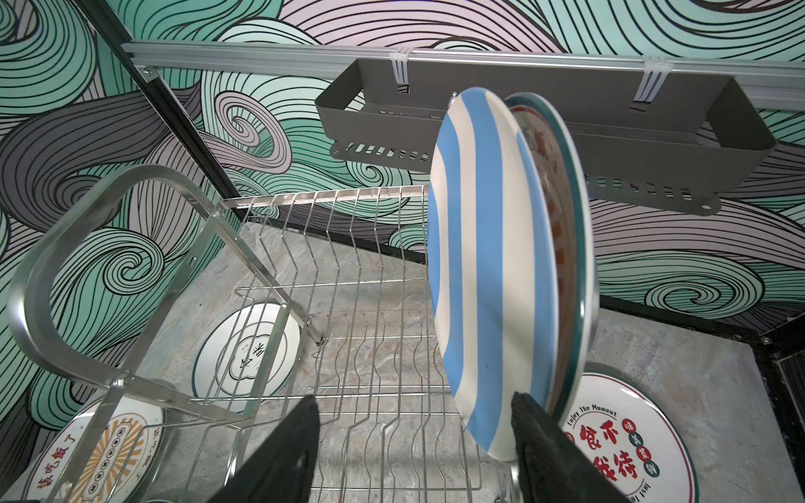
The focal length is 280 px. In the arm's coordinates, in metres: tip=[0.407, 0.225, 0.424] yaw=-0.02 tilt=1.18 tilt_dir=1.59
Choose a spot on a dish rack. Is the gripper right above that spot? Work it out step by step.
Dish rack: at (398, 451)
Going straight down, the gripper lands at: (433, 485)
Gap right in the picture ~ -0.052 m
Gap up in the picture ~ 0.038 m
Picture right, in the arm's axes = (cos(yaw), sin(yaw)) = (cos(-0.02), sin(-0.02)) = (1.000, -0.020)
Picture up, in the arm's axes = (-sin(yaw), cos(yaw)) = (0.020, 1.000)
Move = gap right * picture right + gap up * picture up = -0.052 * (1.000, -0.020) + 0.038 * (0.020, 1.000) = (-0.051, 0.039) m
Goal = tip + move = (0.407, 0.225) + (-0.051, 0.039) = (0.356, 0.264) m
Length of the move = sqrt((-0.051)**2 + 0.039**2) = 0.064 m
Lined up (within 0.02 m)? 0.064 >= 0.02, so no
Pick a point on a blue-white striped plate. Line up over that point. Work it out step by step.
Blue-white striped plate: at (504, 344)
Going straight down, the gripper lands at: (433, 485)
Gap right in the picture ~ 0.041 m
Gap up in the picture ~ 0.030 m
Picture right, in the arm's axes = (cos(yaw), sin(yaw)) = (cos(-0.02), sin(-0.02)) = (1.000, -0.020)
Picture up, in the arm's axes = (-sin(yaw), cos(yaw)) = (0.020, 1.000)
Move = gap right * picture right + gap up * picture up = 0.041 * (1.000, -0.020) + 0.030 * (0.020, 1.000) = (0.042, 0.029) m
Goal = tip + move = (0.407, 0.225) + (0.042, 0.029) = (0.449, 0.254) m
Length of the move = sqrt(0.042**2 + 0.029**2) = 0.051 m
Already lined up (within 0.02 m)? 0.051 >= 0.02, so no
